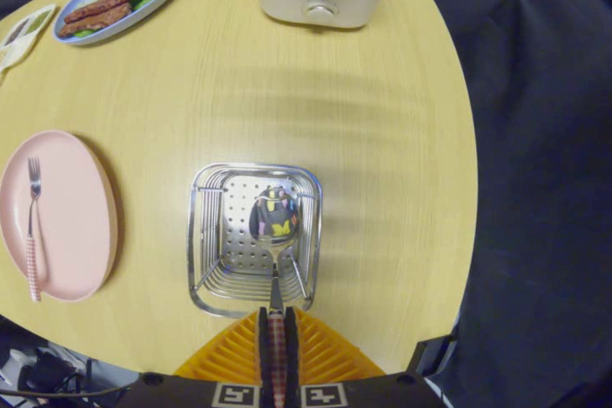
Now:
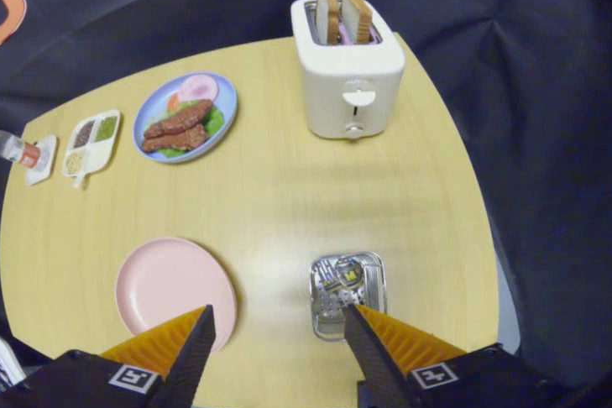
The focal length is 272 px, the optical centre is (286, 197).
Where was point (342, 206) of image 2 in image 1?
[282, 105]
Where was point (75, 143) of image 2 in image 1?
[6, 42]
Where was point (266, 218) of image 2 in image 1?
[173, 112]
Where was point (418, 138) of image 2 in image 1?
[406, 46]
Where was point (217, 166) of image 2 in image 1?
[132, 48]
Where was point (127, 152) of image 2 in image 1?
[45, 41]
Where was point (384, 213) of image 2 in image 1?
[340, 125]
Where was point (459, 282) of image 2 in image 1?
[426, 243]
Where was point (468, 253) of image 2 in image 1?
[445, 207]
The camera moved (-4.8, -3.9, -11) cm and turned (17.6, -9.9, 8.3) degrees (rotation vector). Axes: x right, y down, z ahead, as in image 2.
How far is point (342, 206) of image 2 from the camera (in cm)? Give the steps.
Same point in image 1: (282, 105)
Lens distortion: too large to triangulate
Estimated depth ≈ 38.0 cm
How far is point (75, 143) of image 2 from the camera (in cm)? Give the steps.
Same point in image 1: (6, 42)
Lens distortion: too large to triangulate
Estimated depth ≈ 46.4 cm
